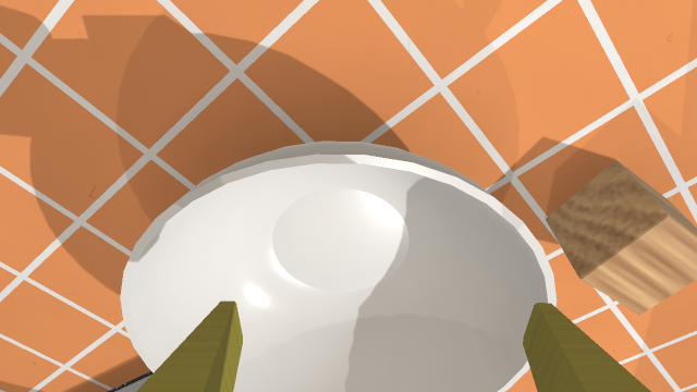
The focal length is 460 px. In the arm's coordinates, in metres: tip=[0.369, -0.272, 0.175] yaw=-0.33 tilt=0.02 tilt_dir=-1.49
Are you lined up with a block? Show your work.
Block: at (626, 240)
Spot straight below the gripper: (371, 177)
Gap right in the image ≈ 0.095 m
Gap up in the image ≈ -0.009 m
Image right, in the arm's axes = (cos(yaw), sin(yaw)) = (cos(-0.33), sin(-0.33)) = (0.946, -0.324)
Image up, in the arm's axes = (-sin(yaw), cos(yaw)) = (0.324, 0.946)
Move = gap right × image right + gap up × image up = 0.095 × (0.946, -0.324) + (-0.009) × (0.324, 0.946) = (0.087, -0.039) m
Target = tip + move = (0.369, -0.272) + (0.087, -0.039) = (0.456, -0.311) m
Length of the move = √(0.087² + (-0.039)²) = 0.095 m
Lined up (within 0.02 m)? 0.095 ≥ 0.02, so no
